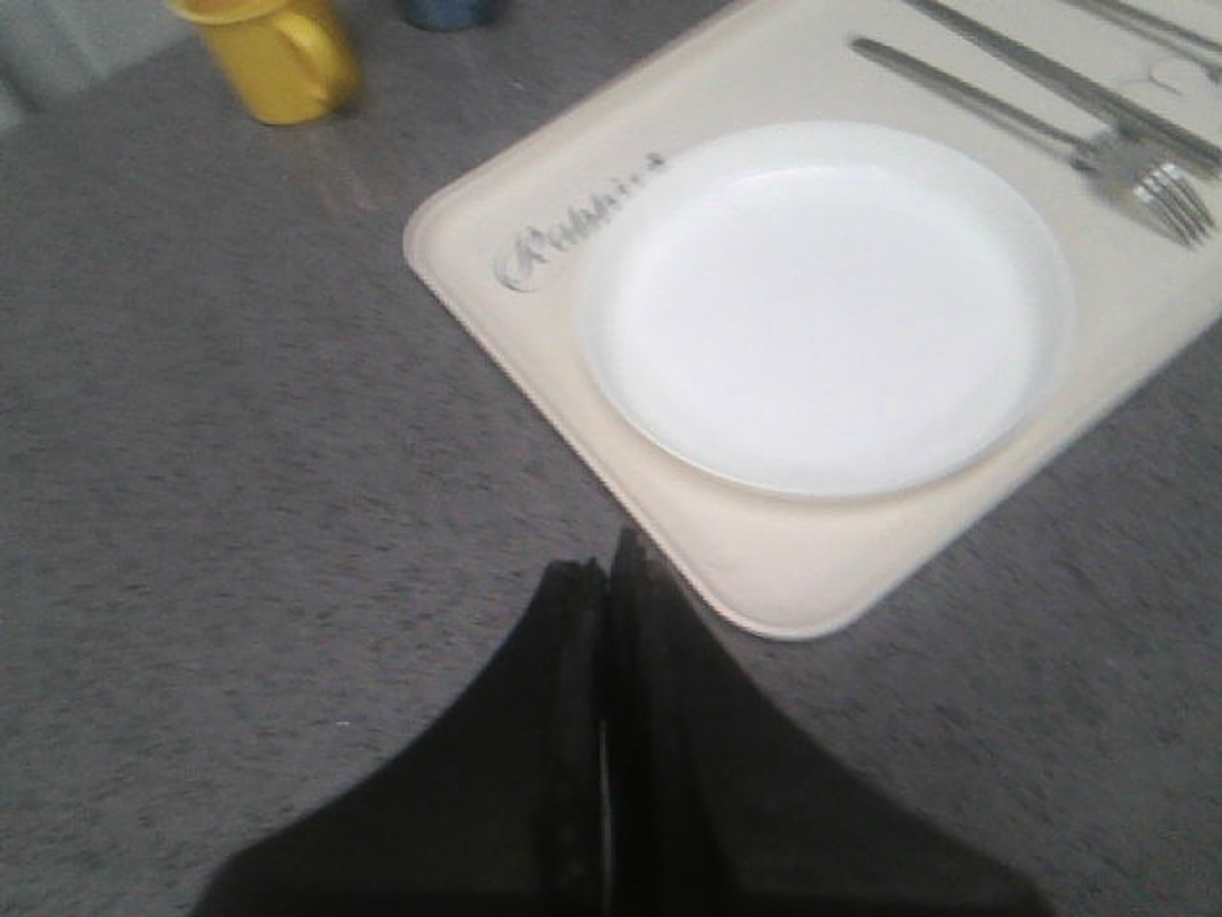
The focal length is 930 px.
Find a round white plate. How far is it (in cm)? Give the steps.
Position in the image: (825, 310)
Edges: (577, 309), (1072, 309)
Size in the image = 1072 - 577 = 495 px
Real size ≈ 18.6 cm
Distance from the camera = focal length · real size / size in the image = 930 · 18.6 / 495 = 34.9 cm
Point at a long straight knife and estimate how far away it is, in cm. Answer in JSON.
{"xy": [1194, 151], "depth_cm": 39.5}
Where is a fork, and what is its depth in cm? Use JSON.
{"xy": [1131, 170], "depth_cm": 39.7}
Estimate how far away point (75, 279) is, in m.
0.475
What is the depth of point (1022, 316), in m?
0.359
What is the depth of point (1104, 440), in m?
0.330
